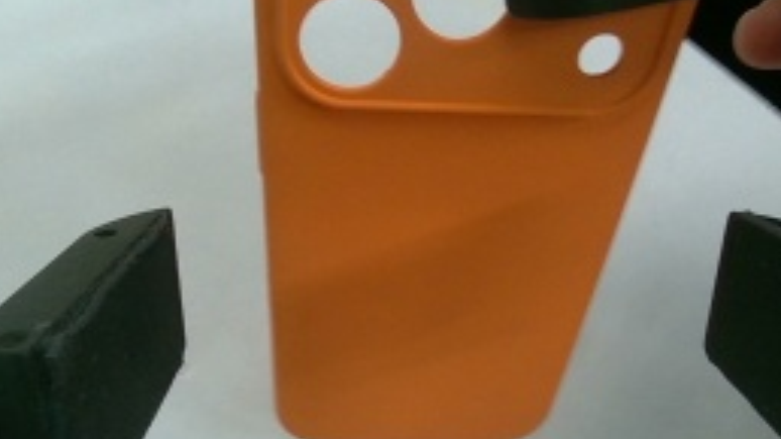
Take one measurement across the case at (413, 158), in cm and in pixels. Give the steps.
Actual size ~ 7.4 cm
Edges: (261, 158), (640, 158)
Apparent size = 640 - 261 = 379 px
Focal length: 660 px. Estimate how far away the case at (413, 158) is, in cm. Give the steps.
Distance = focal length * actual size / apparent size = 660 * 7.4 / 379 = 12.9 cm
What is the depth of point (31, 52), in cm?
25.9
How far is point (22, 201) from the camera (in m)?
0.224
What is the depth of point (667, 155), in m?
0.363
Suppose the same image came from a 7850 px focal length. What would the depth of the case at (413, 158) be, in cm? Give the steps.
Distance = focal length * actual size / apparent size = 7850 * 7.4 / 379 = 153.3 cm
